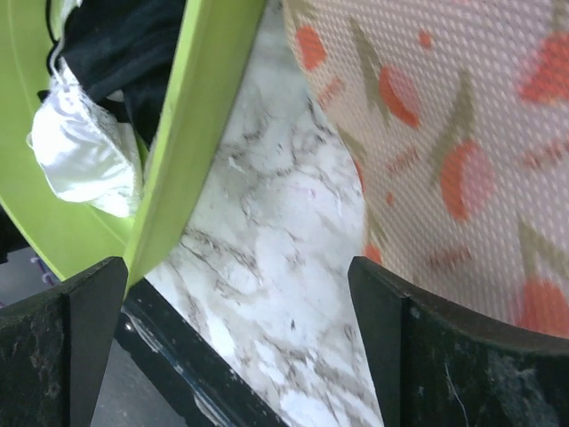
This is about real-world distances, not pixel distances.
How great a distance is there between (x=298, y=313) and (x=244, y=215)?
0.08 metres

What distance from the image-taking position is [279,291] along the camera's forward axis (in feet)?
0.97

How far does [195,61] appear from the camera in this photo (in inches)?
7.43

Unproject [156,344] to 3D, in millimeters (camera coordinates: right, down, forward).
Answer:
(-141, 145, 413)

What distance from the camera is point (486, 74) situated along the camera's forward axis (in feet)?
0.44

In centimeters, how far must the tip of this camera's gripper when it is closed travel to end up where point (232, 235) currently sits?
16.1

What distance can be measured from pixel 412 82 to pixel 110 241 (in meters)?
0.31

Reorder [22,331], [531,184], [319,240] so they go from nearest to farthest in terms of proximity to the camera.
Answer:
[22,331], [531,184], [319,240]

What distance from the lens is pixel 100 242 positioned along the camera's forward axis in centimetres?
36.2

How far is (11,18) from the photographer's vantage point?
34.0 centimetres

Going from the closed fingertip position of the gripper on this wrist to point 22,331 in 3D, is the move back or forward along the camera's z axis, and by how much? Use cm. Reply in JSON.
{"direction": "back", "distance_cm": 7.1}

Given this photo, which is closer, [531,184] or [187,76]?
[531,184]

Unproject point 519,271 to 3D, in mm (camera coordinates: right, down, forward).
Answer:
(83, 21, 143)

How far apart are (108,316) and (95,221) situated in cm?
28.4

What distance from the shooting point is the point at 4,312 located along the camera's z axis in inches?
3.31

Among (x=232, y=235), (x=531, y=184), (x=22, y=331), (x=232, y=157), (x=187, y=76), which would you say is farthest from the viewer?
(x=232, y=235)

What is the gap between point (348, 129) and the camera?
0.20 metres

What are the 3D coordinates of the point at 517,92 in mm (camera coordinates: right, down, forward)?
(75, -39, 131)

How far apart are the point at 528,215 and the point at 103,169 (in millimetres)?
298

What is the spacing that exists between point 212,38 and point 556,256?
0.573 ft

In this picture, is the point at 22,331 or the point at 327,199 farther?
the point at 327,199

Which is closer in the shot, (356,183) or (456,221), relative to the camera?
(456,221)

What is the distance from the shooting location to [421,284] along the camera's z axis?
174mm

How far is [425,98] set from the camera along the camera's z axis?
0.15 m

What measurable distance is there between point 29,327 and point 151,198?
15.1 centimetres

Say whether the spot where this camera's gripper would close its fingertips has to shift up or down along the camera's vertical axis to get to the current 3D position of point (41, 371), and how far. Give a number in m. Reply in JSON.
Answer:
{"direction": "down", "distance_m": 0.017}

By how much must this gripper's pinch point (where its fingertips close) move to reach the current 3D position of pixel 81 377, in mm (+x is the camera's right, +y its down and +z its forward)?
(-39, 28, -43)
